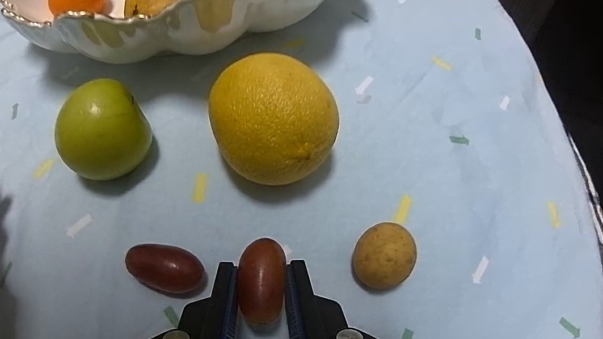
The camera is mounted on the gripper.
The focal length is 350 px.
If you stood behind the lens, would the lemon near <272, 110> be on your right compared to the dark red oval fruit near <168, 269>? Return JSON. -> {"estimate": "yes"}
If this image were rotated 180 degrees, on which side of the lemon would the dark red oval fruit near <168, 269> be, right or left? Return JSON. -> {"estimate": "right"}
